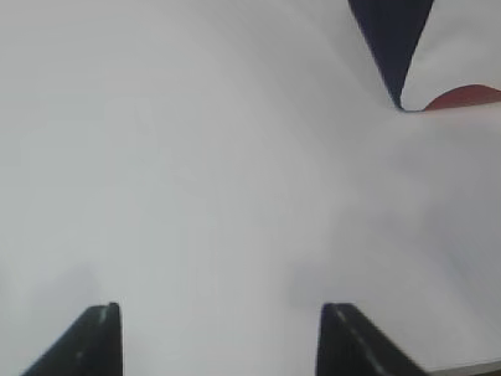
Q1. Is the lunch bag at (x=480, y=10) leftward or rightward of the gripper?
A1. right

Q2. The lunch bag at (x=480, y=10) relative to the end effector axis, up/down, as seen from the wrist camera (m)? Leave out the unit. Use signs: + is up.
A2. +0.041

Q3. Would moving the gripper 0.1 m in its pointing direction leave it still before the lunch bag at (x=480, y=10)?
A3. yep

